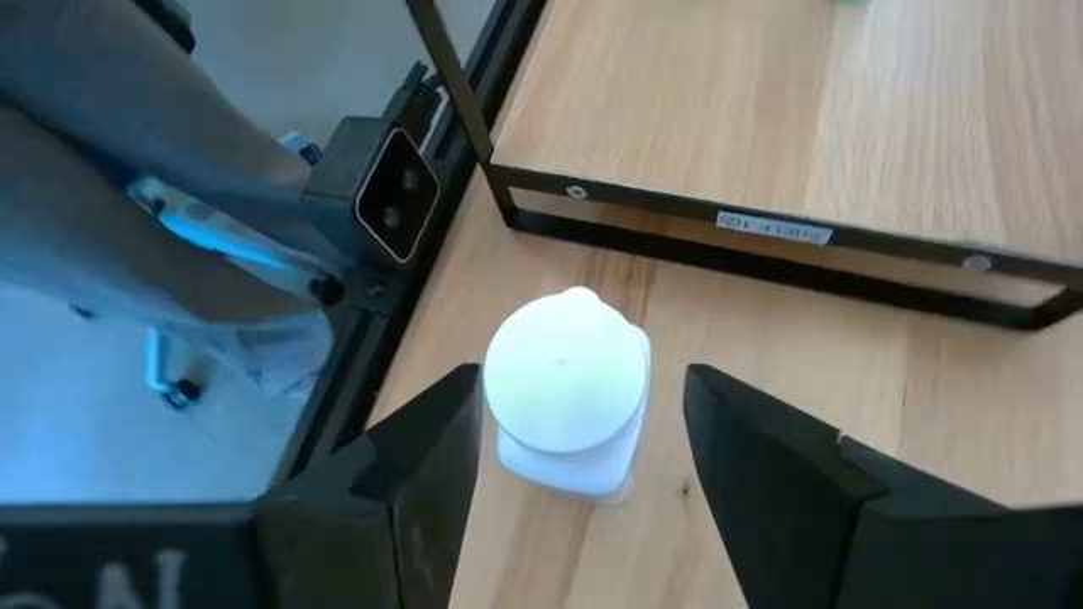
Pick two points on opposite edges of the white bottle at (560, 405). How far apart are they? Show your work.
Physical size ≈ 5.3 cm
Edges: (543, 484), (586, 290)
Size in the image = √((586 − 543)² + (484 − 290)²) = 199 px
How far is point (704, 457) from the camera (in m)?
0.099
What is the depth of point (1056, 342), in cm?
18.9
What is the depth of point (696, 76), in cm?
20.5
